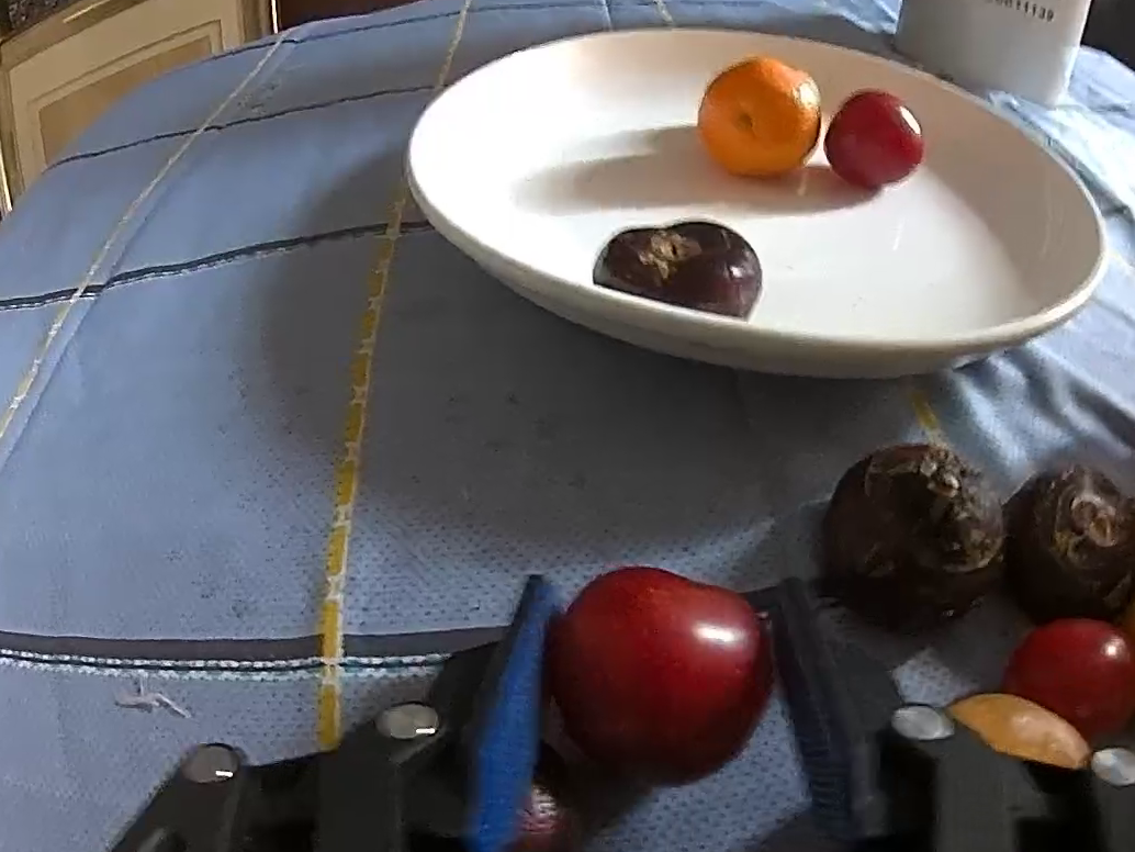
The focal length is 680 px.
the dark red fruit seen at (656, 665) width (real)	3.6 centimetres
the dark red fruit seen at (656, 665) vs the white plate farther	the white plate
